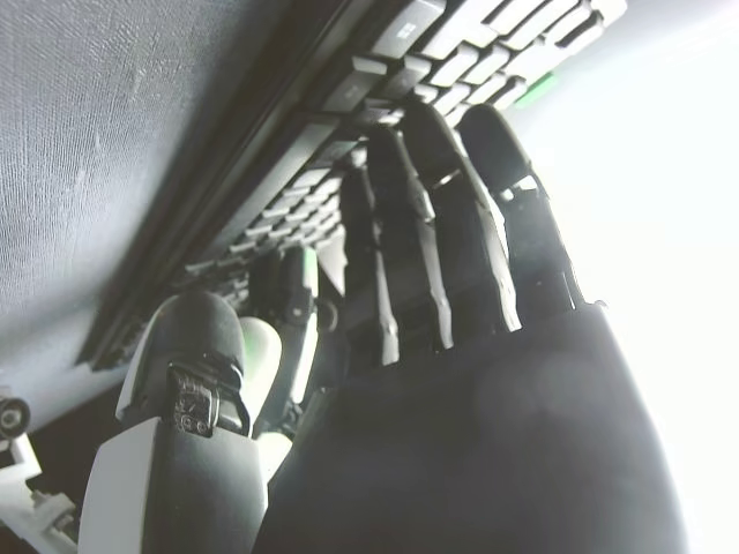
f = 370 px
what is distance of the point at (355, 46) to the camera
90 millimeters

